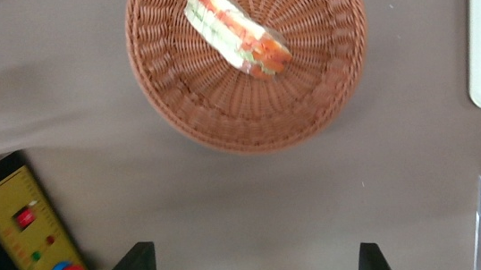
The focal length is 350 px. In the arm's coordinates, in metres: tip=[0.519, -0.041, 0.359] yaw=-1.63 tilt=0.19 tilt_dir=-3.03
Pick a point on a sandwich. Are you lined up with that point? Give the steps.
Sandwich: pixel (237, 32)
Spot straight below the gripper: (266, 88)
Offset right in the picture: about -0.027 m
Offset up in the picture: about 0.083 m
Picture right, in the arm's axes = (cos(yaw), sin(yaw)) = (cos(-1.63), sin(-1.63)) = (-0.059, -0.998)
Picture up, in the arm's axes = (-sin(yaw), cos(yaw)) = (0.998, -0.059)
Move = offset right * picture right + offset up * picture up = -0.027 * (-0.059, -0.998) + 0.083 * (0.998, -0.059) = (0.084, 0.022) m
Goal = tip + move = (0.519, -0.041) + (0.084, 0.022) = (0.603, -0.019) m
Length of the move = sqrt(0.084^2 + 0.022^2) = 0.087 m
Lined up (within 0.02 m)? 0.087 >= 0.02, so no
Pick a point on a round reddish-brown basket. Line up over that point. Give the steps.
Round reddish-brown basket: pixel (176, 105)
Spot straight below the gripper: (266, 88)
Offset right in the picture: about -0.122 m
Offset up in the picture: about -0.015 m
Picture right, in the arm's axes = (cos(yaw), sin(yaw)) = (cos(-1.63), sin(-1.63)) = (-0.059, -0.998)
Picture up, in the arm's axes = (-sin(yaw), cos(yaw)) = (0.998, -0.059)
Move = offset right * picture right + offset up * picture up = -0.122 * (-0.059, -0.998) + (-0.015) * (0.998, -0.059) = (-0.008, 0.123) m
Goal = tip + move = (0.519, -0.041) + (-0.008, 0.123) = (0.511, 0.082) m
Length of the move = sqrt((-0.008)^2 + 0.123^2) = 0.123 m
Lined up already (within 0.02 m)? 0.123 >= 0.02, so no
